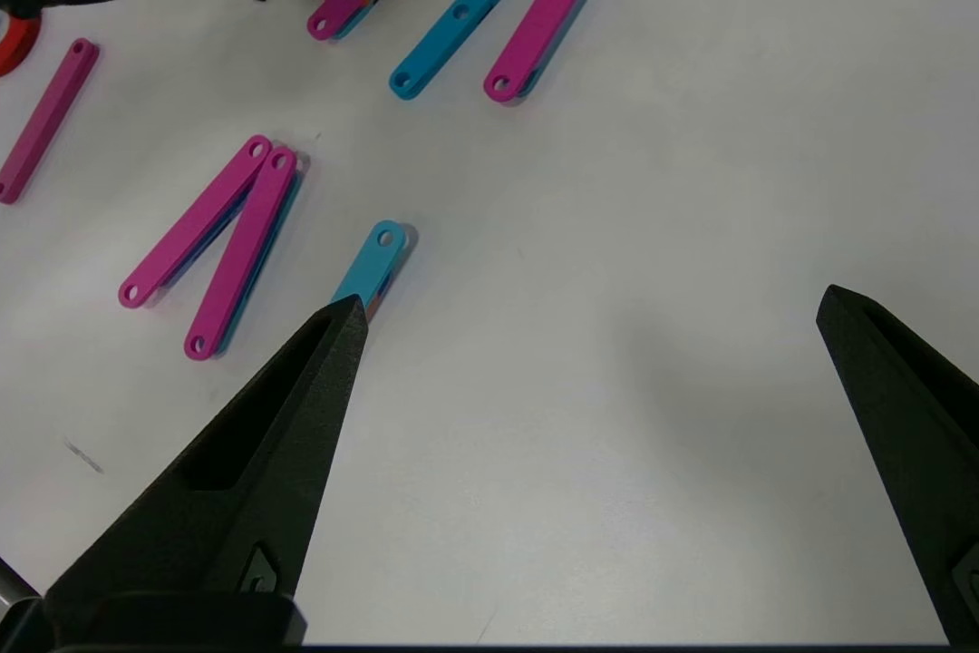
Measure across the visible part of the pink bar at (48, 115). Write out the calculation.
Actual size: about 12.6 cm
Opposite edges: (0, 202), (90, 41)
Size in pixels = sqrt((90 - 0)^2 + (202 - 41)^2) = 184 px
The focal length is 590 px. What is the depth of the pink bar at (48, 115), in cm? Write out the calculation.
Distance = focal length * actual size / size in pixels = 590 * 12.6 / 184 = 40.4 cm
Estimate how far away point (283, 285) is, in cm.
32.9
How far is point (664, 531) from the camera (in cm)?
24.9
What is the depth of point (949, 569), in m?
0.081
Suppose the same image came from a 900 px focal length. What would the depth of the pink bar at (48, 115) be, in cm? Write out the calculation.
Distance = focal length * actual size / size in pixels = 900 * 12.6 / 184 = 61.6 cm
